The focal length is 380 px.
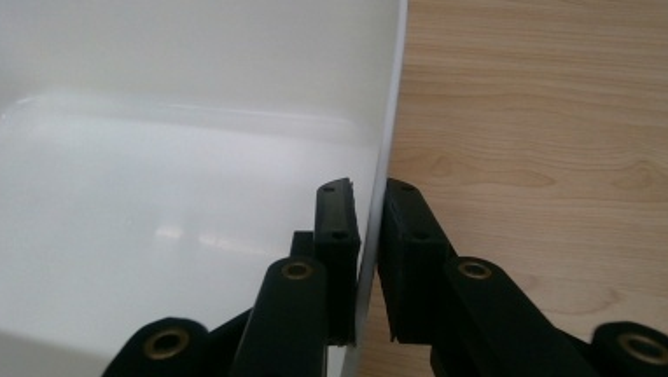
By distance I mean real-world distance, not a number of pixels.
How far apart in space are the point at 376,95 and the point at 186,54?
0.370 feet

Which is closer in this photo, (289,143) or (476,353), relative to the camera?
(476,353)

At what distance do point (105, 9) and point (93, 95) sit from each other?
0.07 metres

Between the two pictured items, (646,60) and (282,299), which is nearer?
(282,299)

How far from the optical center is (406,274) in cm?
7.5

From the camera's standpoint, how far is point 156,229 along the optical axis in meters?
0.20

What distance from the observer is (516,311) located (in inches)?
2.36

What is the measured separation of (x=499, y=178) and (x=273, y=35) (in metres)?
0.14

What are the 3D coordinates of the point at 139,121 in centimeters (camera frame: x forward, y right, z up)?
(24.6, -12.8, 4.4)

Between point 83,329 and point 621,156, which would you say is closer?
point 83,329

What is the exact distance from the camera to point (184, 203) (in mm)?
209

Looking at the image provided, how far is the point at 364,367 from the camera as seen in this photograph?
0.16 metres

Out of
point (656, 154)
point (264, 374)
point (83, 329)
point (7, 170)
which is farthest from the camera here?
point (7, 170)

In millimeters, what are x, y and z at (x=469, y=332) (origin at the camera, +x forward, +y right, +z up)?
(60, 21, -23)

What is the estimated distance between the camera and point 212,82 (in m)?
0.23

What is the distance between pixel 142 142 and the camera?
23.6 centimetres

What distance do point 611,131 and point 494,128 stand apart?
0.210 feet

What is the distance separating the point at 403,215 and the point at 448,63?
0.20m

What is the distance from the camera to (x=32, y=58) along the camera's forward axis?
24.1cm

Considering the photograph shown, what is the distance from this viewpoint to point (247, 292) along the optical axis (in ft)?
0.59

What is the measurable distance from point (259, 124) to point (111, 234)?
10.4cm

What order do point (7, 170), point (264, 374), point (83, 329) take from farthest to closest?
point (7, 170) → point (83, 329) → point (264, 374)

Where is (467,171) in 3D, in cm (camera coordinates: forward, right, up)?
(21.0, 7.3, 0.9)
